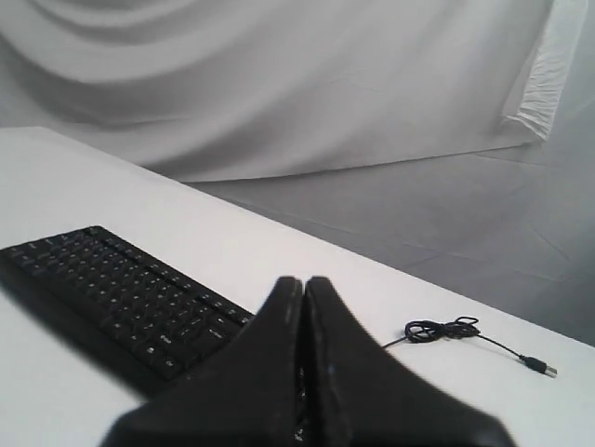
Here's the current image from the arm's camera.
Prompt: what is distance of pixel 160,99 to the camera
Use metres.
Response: about 1.231 metres

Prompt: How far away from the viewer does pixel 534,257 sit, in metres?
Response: about 1.111 metres

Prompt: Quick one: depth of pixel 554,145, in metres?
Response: about 1.026 metres

